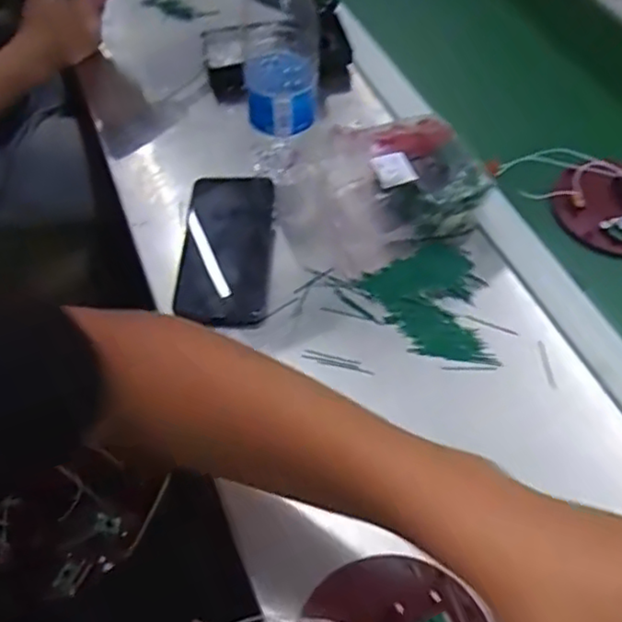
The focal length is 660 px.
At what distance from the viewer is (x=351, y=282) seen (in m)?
0.571

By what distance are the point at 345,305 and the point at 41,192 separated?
2.012 feet

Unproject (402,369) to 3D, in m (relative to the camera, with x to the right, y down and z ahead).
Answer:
(0.073, 0.046, 0.526)

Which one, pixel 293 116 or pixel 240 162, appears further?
pixel 240 162

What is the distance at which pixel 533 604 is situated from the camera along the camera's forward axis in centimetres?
25.4

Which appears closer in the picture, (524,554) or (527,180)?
(524,554)

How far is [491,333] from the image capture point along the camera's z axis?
536 mm

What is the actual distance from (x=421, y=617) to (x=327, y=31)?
1.945 feet

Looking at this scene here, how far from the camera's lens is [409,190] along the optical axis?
56.0 cm

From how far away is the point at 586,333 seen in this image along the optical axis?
0.575m

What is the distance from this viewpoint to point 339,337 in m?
0.543

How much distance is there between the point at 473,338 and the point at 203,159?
0.318m

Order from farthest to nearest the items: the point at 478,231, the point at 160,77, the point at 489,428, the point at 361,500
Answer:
the point at 160,77 > the point at 478,231 > the point at 489,428 > the point at 361,500

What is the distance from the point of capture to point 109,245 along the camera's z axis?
102.1cm

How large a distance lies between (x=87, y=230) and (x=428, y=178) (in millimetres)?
621

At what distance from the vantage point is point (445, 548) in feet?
0.905

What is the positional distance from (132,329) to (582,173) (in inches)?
17.46

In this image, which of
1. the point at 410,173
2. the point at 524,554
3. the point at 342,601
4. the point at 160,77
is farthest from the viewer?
the point at 160,77

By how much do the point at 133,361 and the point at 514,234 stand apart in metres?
0.368

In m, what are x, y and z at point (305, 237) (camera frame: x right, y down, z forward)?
(-0.005, -0.078, 0.705)

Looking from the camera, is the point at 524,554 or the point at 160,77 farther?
the point at 160,77

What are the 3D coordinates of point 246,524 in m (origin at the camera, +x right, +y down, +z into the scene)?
(-0.051, 0.168, 0.520)

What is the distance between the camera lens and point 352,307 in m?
0.560
